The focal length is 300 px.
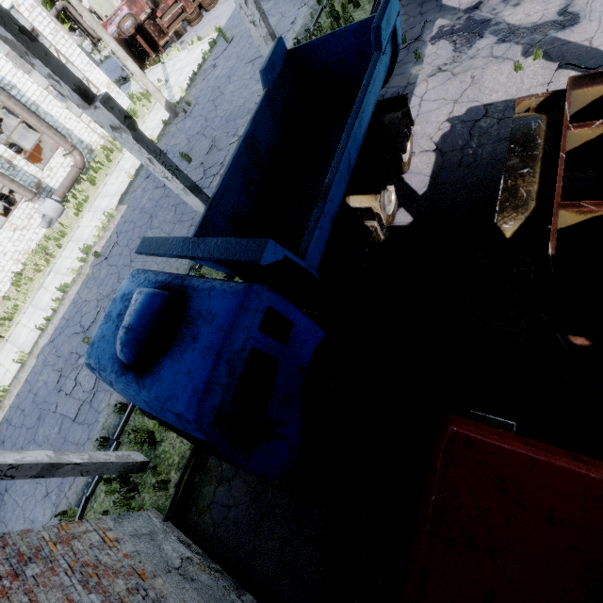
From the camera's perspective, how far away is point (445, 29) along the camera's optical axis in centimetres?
946

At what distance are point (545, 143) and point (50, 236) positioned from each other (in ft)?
77.3

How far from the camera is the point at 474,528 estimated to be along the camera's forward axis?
1.75 metres

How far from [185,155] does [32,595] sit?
14437mm

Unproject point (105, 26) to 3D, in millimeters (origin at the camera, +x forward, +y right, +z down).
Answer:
(25953, -16829, -23642)

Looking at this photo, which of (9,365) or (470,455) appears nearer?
(470,455)

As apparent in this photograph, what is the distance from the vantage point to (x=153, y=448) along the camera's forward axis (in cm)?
793

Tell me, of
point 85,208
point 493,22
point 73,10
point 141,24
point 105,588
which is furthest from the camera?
point 73,10

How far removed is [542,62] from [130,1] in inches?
1280

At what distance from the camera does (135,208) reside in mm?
14805

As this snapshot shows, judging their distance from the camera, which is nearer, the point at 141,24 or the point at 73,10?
the point at 141,24

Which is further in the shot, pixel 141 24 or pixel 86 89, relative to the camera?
pixel 141 24

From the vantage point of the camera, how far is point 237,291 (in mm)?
3555

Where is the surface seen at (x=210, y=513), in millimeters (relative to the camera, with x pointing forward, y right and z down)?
(6547, -1974, 4593)

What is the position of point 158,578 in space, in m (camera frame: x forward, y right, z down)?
(5.14, -2.43, 4.73)

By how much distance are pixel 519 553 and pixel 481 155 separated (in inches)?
307

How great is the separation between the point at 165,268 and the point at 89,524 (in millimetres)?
7900

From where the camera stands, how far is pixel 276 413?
409cm

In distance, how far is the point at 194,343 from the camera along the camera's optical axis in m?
3.48

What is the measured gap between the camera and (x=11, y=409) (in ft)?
40.7

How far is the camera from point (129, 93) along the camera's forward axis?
958 inches

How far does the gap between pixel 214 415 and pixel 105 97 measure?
21.4ft

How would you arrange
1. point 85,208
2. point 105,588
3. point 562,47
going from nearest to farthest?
point 105,588 → point 562,47 → point 85,208
